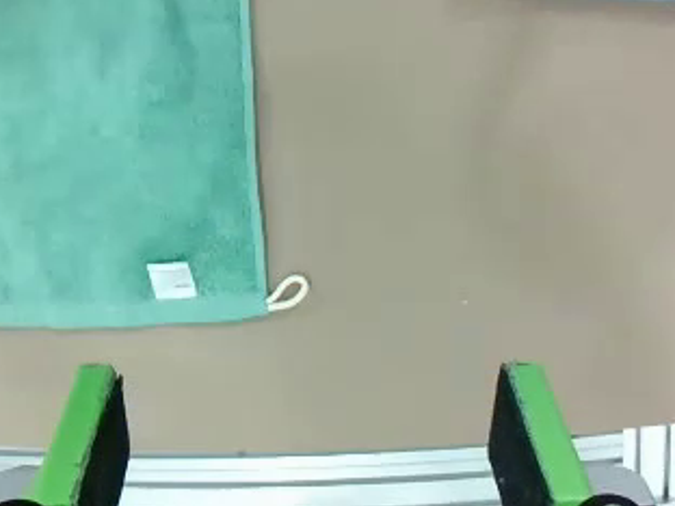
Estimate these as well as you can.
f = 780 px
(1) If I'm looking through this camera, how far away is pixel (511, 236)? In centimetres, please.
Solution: It's about 54.6 centimetres away.
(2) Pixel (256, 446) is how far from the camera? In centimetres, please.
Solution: Around 57.6 centimetres.
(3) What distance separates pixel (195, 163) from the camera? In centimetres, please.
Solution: Approximately 56.2 centimetres.
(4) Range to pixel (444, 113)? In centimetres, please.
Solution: I'd say 54.4 centimetres.
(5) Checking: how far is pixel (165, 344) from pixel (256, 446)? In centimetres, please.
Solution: ~10.2 centimetres
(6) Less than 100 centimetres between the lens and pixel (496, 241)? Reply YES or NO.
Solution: YES
